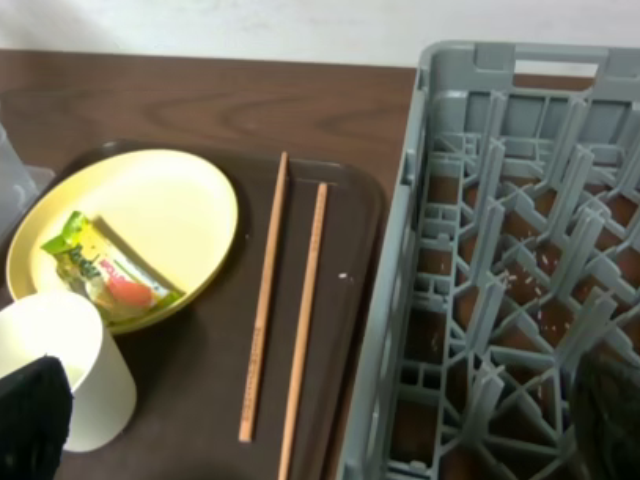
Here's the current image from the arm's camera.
In this picture, the yellow plate at (159, 194) is positioned, with respect to the cup at (51, 324), to the right.
the on-screen vertical direction for getting the yellow plate at (159, 194) to the cup at (51, 324) is down
versus the cup at (51, 324), the yellow plate at (159, 194) in camera depth: farther
